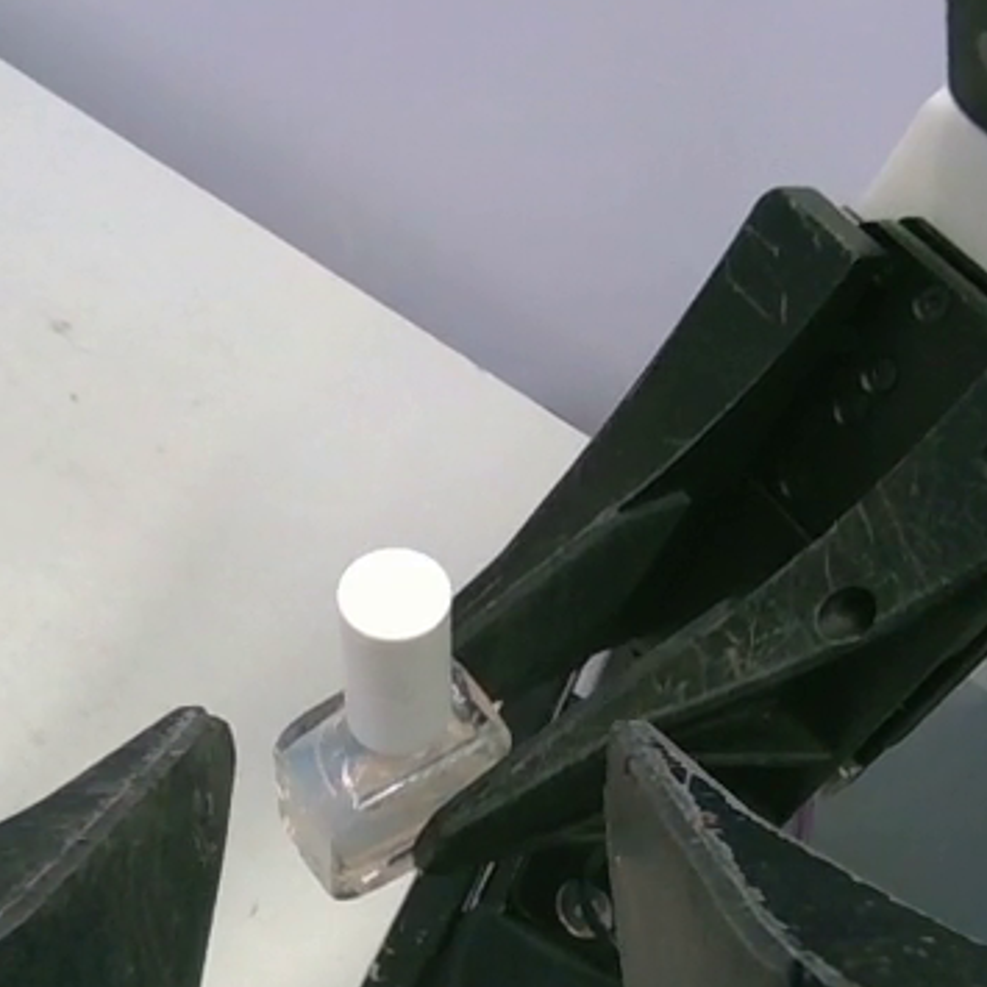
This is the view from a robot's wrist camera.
- If a level laser beam moves upward across the image from its bottom, which of the bottle at (396, 740) or the white cap at (396, 582) does it cross first?
- The bottle.
- If you crop this photo a little at a time from the top edge, which of the bottle at (396, 740) or the white cap at (396, 582) gets cut off first?
- The white cap.
